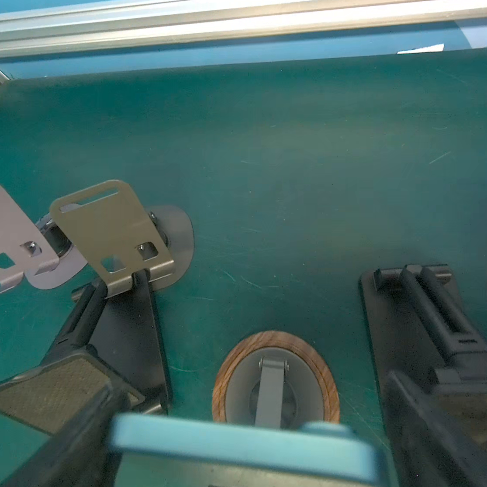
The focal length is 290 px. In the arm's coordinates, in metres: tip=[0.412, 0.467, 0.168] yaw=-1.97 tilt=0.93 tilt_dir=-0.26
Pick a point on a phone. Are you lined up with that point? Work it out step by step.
Phone: at (237, 445)
Going straight down, the gripper lands at: (279, 383)
Gap right in the image ≈ 0.003 m
Gap up in the image ≈ -0.010 m
Image right, in the arm's axes = (cos(yaw), sin(yaw)) = (cos(-1.97), sin(-1.97)) = (-0.389, -0.921)
Image up, in the arm's axes = (-sin(yaw), cos(yaw)) = (0.921, -0.389)
Move = gap right × image right + gap up × image up = 0.003 × (-0.389, -0.921) + (-0.010) × (0.921, -0.389) = (-0.010, 0.001) m
Target = tip + move = (0.412, 0.467) + (-0.010, 0.001) = (0.402, 0.468) m
Length of the move = √((-0.010)² + 0.001²) = 0.010 m
Lined up (within 0.02 m)? 0.010 < 0.02, so yes
